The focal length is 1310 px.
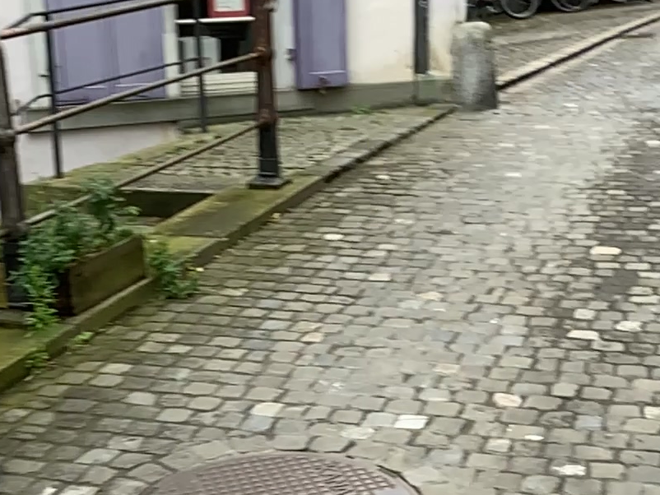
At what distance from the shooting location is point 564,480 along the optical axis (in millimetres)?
3153

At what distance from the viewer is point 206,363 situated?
3.99 meters

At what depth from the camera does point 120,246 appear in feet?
15.4

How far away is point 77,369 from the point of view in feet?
13.0

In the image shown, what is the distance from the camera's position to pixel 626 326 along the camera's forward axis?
413cm

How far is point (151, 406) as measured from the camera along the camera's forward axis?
3.68 meters

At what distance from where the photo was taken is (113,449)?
3.42 m

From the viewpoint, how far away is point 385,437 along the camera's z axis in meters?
3.44
